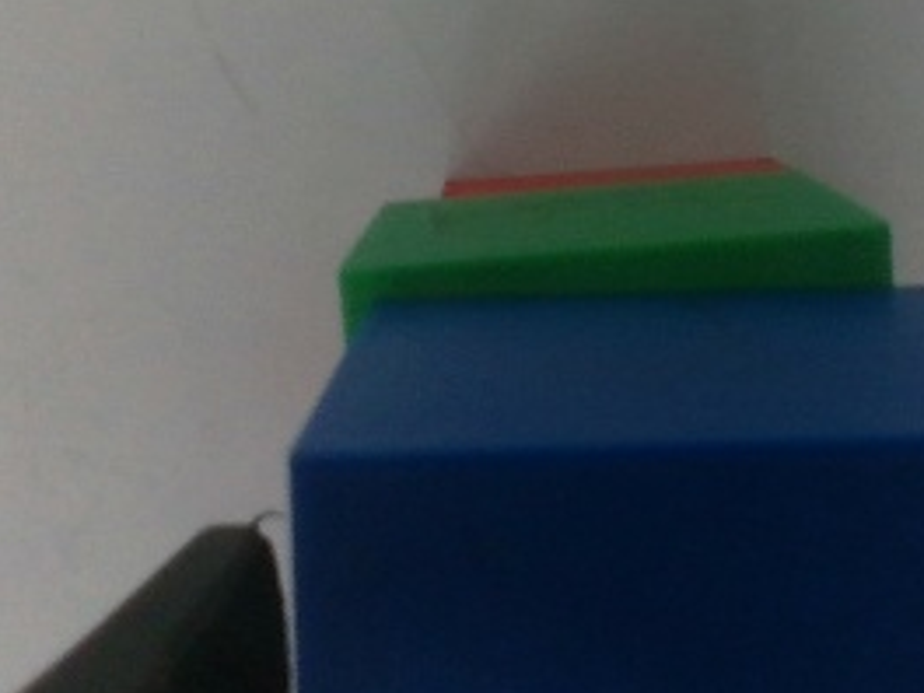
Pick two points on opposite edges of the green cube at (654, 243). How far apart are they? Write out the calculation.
Physical size ~ 6.1 cm
Endpoints: (346, 269), (887, 224)
Size in pixels = sqrt((887 - 346)**2 + (269 - 224)**2) = 543 px
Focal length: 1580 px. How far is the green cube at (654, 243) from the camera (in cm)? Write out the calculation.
Depth = focal length * physical size / size in pixels = 1580 * 6.1 / 543 = 17.7 cm
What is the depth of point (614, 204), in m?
0.20
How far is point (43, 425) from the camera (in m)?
0.24
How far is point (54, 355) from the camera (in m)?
0.23
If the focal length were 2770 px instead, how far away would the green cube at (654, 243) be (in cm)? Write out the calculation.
Depth = focal length * physical size / size in pixels = 2770 * 6.1 / 543 = 31.1 cm
